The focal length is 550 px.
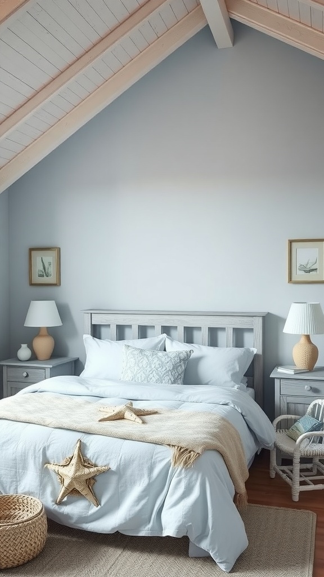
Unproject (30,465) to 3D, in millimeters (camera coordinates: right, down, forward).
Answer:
(-698, 933, 2895)

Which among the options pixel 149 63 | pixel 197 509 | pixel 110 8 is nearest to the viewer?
pixel 197 509

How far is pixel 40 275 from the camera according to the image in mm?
4953

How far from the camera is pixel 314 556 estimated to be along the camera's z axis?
8.79 ft

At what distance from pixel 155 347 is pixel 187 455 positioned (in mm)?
1730

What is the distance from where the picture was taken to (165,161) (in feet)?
15.0

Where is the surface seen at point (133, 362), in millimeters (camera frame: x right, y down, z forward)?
(-206, 536, 3969)

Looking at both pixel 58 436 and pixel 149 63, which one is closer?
pixel 58 436

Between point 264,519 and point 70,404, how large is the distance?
4.32 feet

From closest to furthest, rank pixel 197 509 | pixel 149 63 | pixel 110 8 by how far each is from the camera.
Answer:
1. pixel 197 509
2. pixel 110 8
3. pixel 149 63

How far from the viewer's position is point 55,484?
9.28ft

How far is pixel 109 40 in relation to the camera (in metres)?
3.70

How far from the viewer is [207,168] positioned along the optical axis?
445 centimetres

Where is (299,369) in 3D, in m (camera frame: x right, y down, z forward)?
(0.99, 0.58, 3.92)

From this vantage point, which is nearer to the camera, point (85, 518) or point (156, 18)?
point (85, 518)

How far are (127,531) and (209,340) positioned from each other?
1961 millimetres

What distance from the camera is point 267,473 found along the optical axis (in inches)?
150

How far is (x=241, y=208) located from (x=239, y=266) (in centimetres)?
46

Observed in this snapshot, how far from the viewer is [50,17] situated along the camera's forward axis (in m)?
3.17

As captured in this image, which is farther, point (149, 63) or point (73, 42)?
point (149, 63)

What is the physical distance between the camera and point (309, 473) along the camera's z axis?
3.67m

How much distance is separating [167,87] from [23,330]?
2.49 meters

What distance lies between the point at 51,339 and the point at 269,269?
6.38 ft
